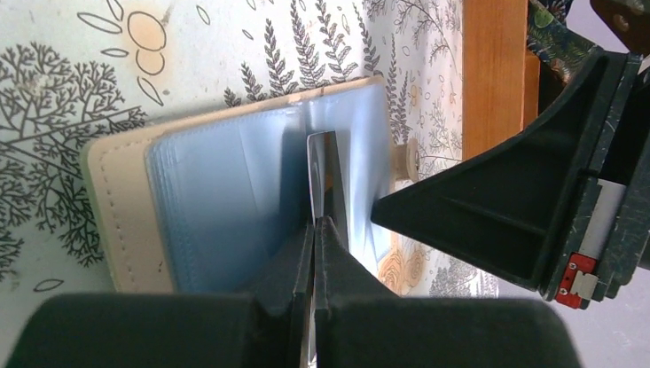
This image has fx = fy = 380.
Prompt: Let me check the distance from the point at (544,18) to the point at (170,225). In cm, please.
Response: ~33.1 cm

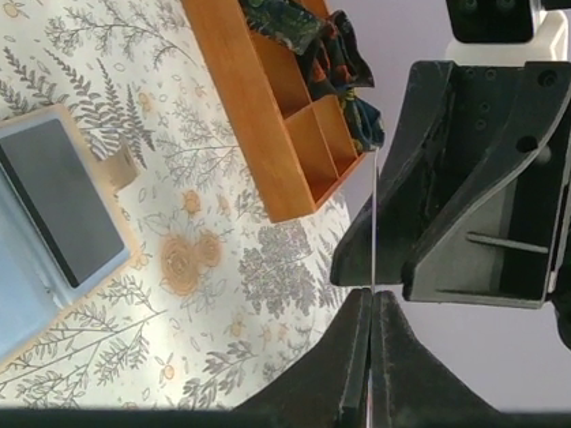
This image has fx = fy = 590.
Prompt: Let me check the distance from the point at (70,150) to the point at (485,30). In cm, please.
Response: ~24.2 cm

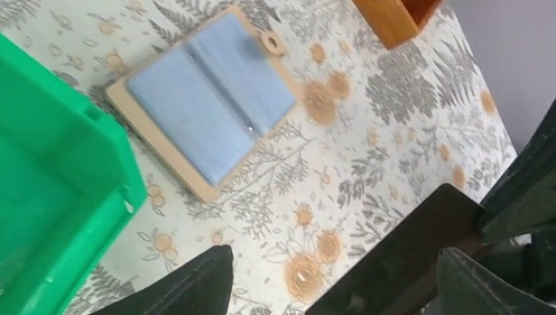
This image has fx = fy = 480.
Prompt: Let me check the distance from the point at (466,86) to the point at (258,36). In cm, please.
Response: ~37.2 cm

